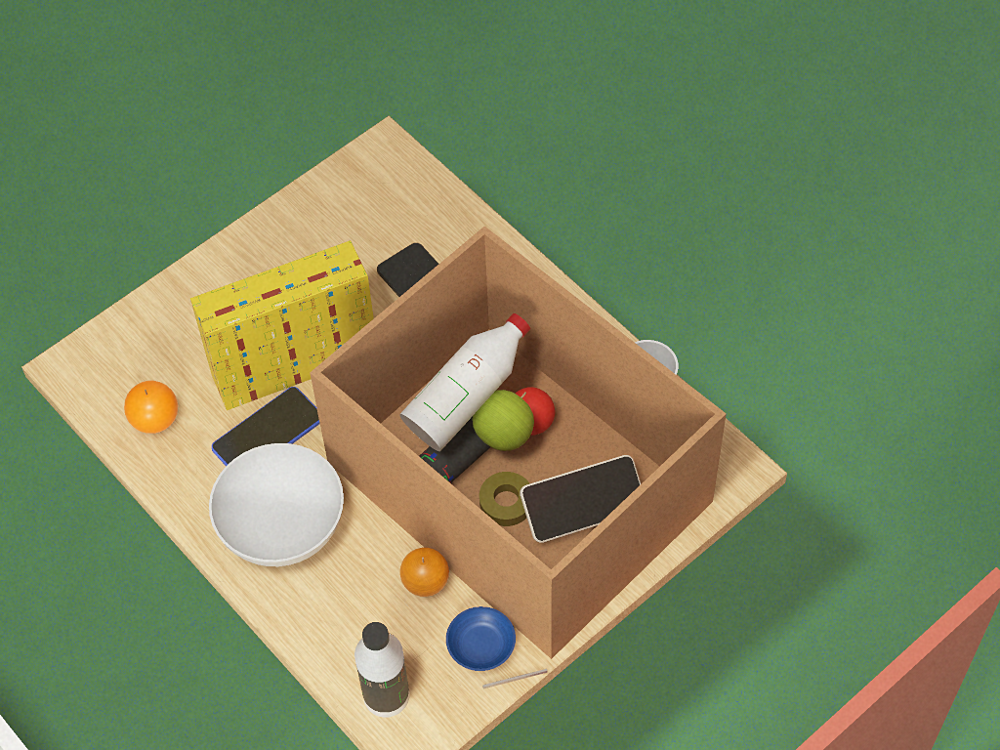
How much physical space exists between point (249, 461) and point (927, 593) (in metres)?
1.235

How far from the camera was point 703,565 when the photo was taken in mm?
3172

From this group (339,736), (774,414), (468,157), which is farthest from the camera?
(468,157)

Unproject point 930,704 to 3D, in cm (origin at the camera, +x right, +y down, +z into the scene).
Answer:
(53.8, 41.2, 242.9)

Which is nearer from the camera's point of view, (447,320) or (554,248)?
(447,320)

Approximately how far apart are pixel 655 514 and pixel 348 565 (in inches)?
15.82

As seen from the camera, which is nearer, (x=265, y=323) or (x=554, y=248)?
(x=265, y=323)

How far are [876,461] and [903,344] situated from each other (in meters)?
0.244

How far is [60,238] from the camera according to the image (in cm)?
355.1

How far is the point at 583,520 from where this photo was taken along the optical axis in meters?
2.444

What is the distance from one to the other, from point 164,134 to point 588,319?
1.544 meters

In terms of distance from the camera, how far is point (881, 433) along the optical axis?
3.297 metres

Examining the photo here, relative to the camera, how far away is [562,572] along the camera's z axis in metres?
2.194

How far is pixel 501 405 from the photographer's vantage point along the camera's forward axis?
2417 mm

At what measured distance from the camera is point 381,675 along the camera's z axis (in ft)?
7.308

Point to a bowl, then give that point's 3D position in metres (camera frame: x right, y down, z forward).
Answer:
(276,504), at (-0.286, 0.166, 2.486)

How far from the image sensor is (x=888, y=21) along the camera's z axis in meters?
3.784

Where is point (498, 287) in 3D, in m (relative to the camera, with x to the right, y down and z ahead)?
(-0.002, -0.113, 2.512)
